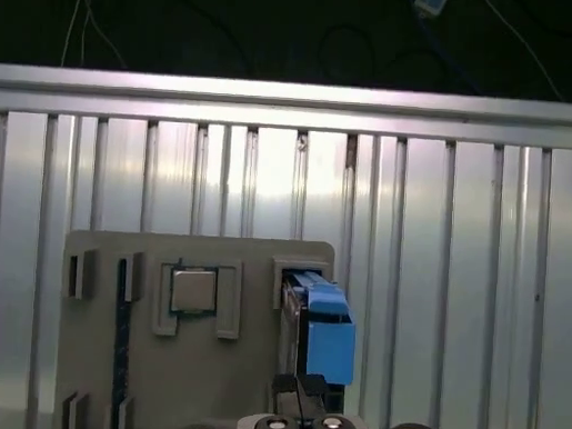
depth from camera for the spot at pixel <473, 327>
(Unit: cm) Number only.
35.8
How long would a straight line from the disk @ <322, 326> to the spot at pixel <170, 258> be in cm? Number only.
17.2
Not the pixel distance, the real one: how far is the spot at pixel <455, 317> from the spot at pixel <511, 27> in cm? Number only.
117.8
camera distance: the spot at pixel <170, 258> less than the disk @ <322, 326>? Return a boolean.
False
Of the spot at pixel <369, 66> and the spot at pixel <455, 317>, which has the smaller depth?
spot at pixel <455, 317>
